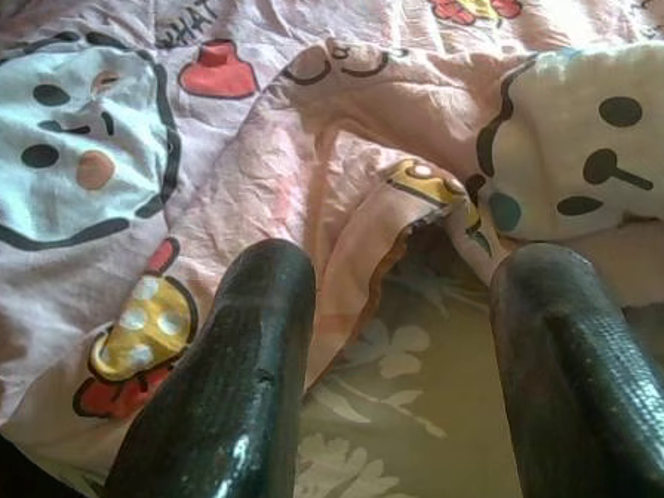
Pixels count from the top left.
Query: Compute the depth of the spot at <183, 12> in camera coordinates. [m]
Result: 0.496 meters
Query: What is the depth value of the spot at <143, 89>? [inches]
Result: 17.6 inches
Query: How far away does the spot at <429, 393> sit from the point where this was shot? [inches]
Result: 14.3 inches
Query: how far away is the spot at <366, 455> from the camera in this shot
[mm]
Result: 345 millimeters
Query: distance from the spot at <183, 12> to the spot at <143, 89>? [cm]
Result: 9.2 centimeters
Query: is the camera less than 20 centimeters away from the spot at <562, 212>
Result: no
